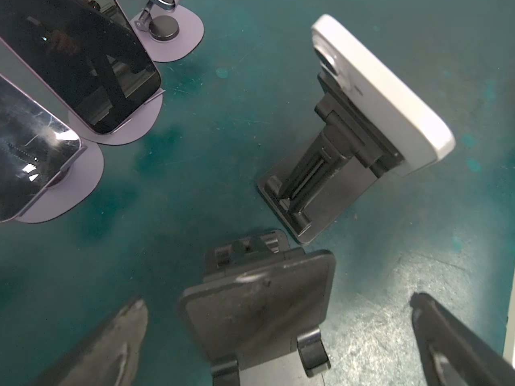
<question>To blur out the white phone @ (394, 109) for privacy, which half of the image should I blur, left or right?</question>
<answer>right</answer>
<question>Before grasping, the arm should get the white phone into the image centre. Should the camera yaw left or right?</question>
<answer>right</answer>
